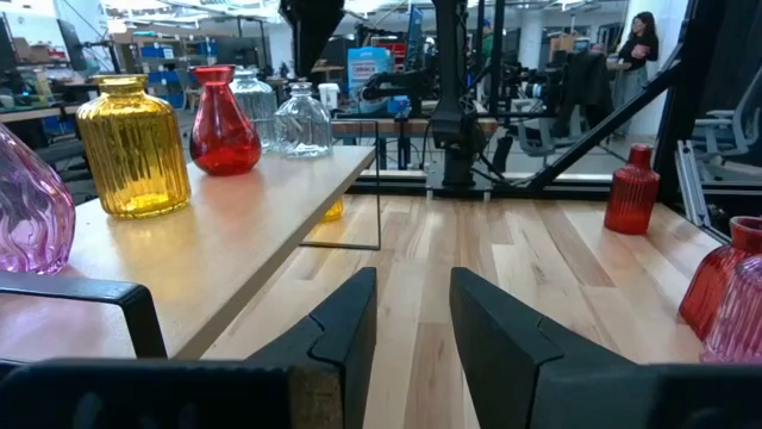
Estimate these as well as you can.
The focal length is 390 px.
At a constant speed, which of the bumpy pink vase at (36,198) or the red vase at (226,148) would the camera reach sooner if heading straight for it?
the bumpy pink vase
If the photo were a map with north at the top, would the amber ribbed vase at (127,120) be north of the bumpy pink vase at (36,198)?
yes
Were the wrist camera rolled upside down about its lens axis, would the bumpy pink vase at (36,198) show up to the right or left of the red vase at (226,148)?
right
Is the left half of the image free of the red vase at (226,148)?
no
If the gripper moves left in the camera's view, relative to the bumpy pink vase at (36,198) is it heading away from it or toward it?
toward it
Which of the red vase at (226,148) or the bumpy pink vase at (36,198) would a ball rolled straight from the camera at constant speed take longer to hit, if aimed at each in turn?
the red vase
